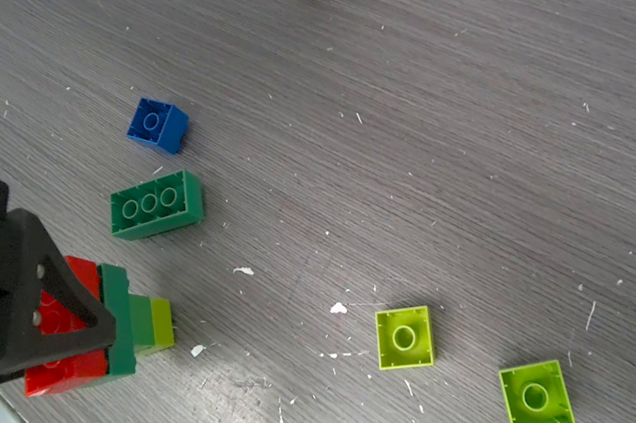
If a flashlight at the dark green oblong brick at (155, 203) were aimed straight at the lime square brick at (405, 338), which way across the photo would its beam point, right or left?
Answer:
right
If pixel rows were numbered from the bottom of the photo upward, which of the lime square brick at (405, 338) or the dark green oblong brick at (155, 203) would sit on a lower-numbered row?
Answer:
the lime square brick
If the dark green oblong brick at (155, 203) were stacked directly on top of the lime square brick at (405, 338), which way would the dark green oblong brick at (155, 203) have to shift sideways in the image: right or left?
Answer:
right
